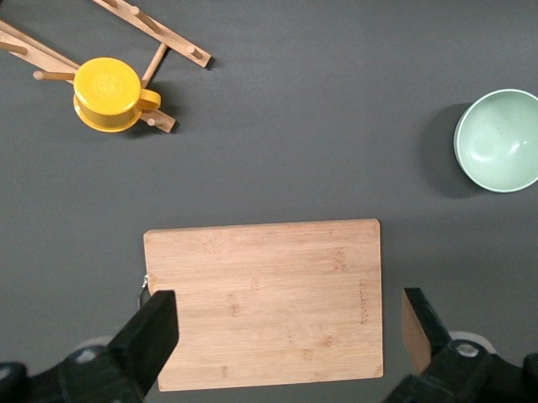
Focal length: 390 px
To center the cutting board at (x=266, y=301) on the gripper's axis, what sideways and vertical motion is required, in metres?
left: 0.062 metres / down: 0.164 metres

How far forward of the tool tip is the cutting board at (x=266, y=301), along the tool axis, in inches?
14.8 inches

